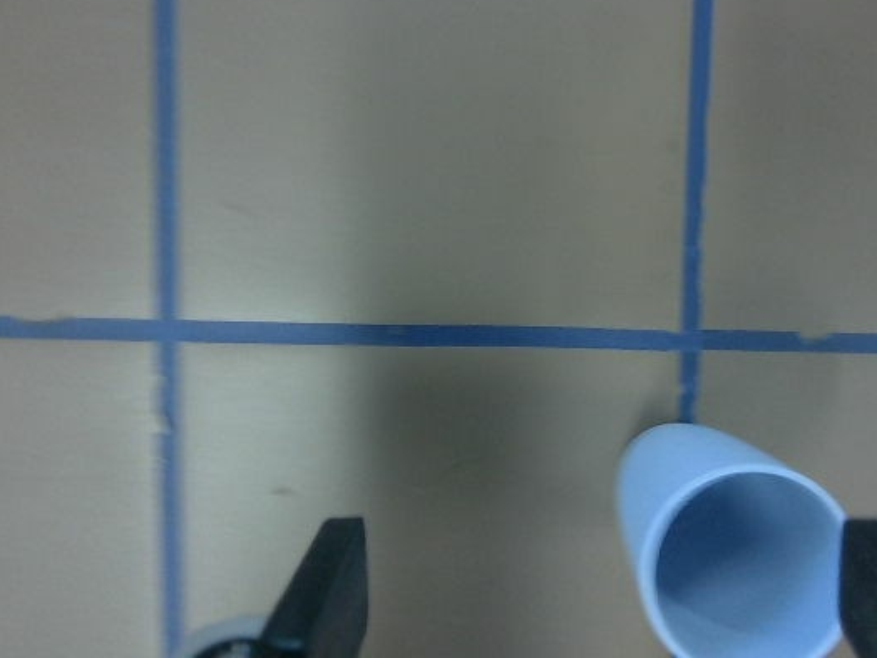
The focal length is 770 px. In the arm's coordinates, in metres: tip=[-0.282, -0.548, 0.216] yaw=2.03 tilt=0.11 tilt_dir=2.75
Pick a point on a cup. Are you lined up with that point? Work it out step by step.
Cup: pixel (769, 600)
Going straight down, the gripper lands at: (524, 362)
Offset right in the image ≈ 0.098 m
Offset up in the image ≈ -0.091 m
Image right, in the arm's axes = (cos(yaw), sin(yaw)) = (cos(2.03), sin(2.03)) = (-0.443, 0.896)
Image up, in the arm's axes = (-sin(yaw), cos(yaw)) = (-0.896, -0.443)
Move = offset right * image right + offset up * image up = 0.098 * (-0.443, 0.896) + (-0.091) * (-0.896, -0.443) = (0.038, 0.128) m
Goal = tip + move = (-0.282, -0.548) + (0.038, 0.128) = (-0.244, -0.420) m
Length of the move = sqrt(0.038^2 + 0.128^2) = 0.134 m
Lined up (within 0.02 m)? 0.134 >= 0.02, so no
